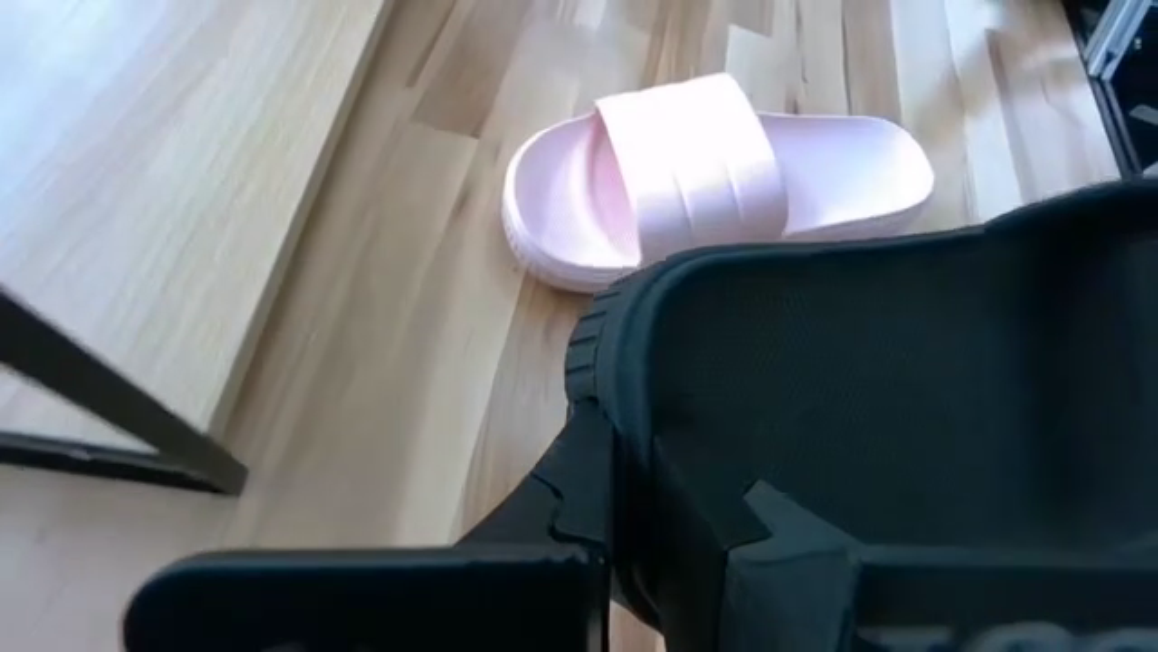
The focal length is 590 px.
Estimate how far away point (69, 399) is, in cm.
13.0
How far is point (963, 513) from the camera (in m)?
0.13
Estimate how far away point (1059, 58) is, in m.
0.51
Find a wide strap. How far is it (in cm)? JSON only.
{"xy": [684, 133], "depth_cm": 27.9}
